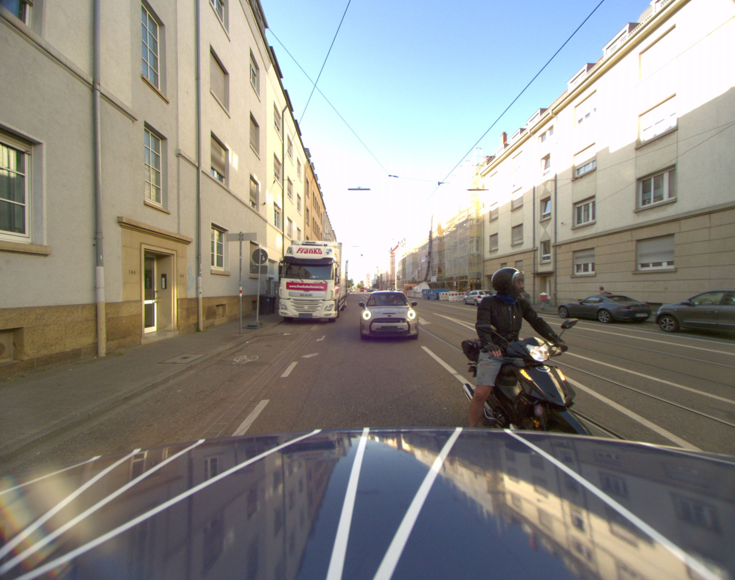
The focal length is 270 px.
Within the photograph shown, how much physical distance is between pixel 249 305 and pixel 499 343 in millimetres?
13157

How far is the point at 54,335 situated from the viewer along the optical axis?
15.6 feet

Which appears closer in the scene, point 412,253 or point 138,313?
point 138,313

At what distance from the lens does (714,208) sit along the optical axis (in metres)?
11.2

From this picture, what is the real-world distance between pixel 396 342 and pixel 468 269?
82.8 feet

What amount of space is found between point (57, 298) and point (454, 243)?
116 ft

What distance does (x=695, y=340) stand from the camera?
8880mm

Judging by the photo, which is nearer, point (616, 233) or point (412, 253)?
point (616, 233)

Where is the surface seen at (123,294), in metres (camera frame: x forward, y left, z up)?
(6.21, 5.53, -0.09)

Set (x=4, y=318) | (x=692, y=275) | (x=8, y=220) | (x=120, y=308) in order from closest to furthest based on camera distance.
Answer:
(x=4, y=318) → (x=8, y=220) → (x=120, y=308) → (x=692, y=275)

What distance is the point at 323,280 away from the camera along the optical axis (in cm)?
1148

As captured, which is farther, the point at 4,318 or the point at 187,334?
the point at 187,334

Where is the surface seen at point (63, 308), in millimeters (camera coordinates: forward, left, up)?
(4959, 5503, -337)

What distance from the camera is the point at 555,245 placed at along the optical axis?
20.0 metres

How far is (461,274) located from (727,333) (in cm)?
2535

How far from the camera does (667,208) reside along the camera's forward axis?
13.0 m

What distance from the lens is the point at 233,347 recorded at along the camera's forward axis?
24.4ft

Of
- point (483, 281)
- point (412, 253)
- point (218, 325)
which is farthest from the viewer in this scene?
point (412, 253)

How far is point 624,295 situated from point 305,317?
17.1 meters

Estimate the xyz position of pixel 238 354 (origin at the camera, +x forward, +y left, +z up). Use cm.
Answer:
(702, 330, -165)

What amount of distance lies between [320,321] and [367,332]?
260 inches

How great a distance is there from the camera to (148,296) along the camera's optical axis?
26.8 feet

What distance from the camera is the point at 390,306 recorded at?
30.8 feet
